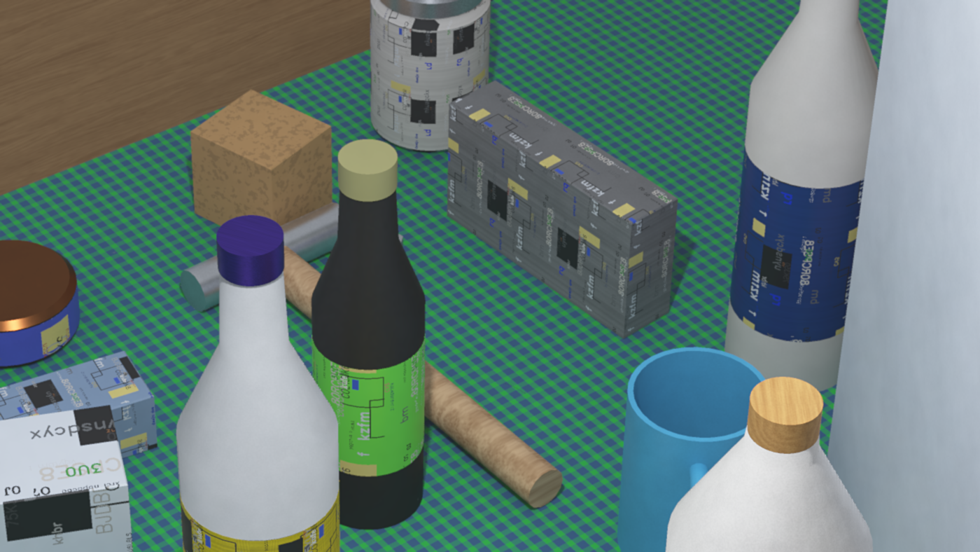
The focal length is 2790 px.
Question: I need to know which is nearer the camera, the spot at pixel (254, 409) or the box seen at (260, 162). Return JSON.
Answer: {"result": "spot at pixel (254, 409)"}

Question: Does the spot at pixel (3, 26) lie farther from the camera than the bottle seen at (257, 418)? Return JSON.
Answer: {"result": true}

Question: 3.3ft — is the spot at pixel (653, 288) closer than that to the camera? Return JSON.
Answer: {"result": false}

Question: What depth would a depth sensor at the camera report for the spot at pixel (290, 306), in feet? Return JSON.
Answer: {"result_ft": 5.5}

